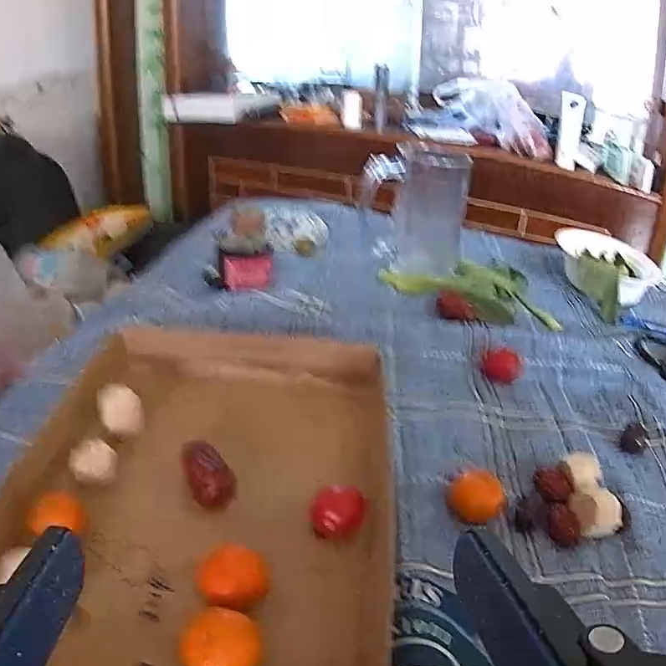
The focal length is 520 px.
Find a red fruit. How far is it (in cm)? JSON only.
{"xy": [338, 510], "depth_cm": 26.4}
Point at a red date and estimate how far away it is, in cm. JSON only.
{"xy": [208, 473], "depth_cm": 28.4}
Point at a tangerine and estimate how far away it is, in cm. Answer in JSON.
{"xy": [476, 496], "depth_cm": 27.4}
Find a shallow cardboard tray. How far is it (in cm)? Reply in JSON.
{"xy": [361, 663], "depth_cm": 21.0}
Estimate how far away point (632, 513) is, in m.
0.28
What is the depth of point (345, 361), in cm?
37.0
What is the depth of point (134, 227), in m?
1.20
